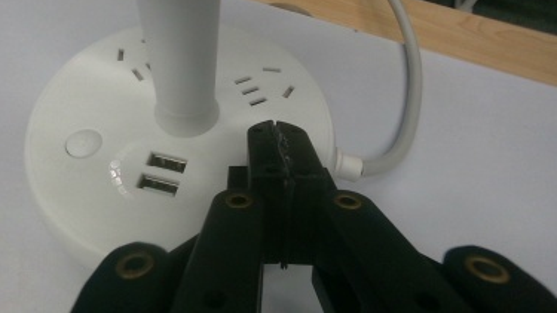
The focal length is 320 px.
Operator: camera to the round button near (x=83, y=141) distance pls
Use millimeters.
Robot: 115 millimeters from the camera.
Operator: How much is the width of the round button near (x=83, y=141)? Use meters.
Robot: Looks like 0.013 meters.
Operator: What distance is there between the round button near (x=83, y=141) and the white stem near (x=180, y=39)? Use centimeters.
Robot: My estimate is 5.6 centimeters.
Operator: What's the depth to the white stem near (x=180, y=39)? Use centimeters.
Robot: Roughly 8.8 centimeters.
